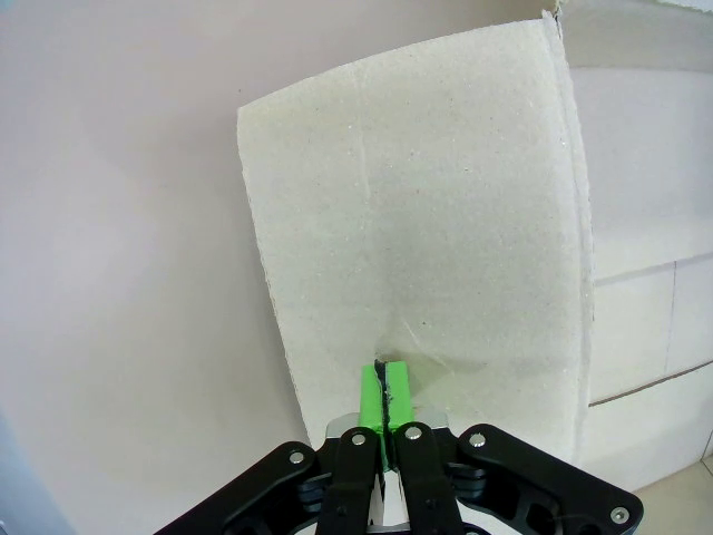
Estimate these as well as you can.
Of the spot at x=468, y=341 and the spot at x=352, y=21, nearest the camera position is the spot at x=468, y=341.
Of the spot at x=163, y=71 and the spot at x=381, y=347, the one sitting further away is the spot at x=163, y=71.
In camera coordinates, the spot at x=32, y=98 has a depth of 200mm.
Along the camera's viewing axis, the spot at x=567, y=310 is 135mm out.
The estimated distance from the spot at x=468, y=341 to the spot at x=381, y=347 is 35mm.
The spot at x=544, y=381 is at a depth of 144mm.
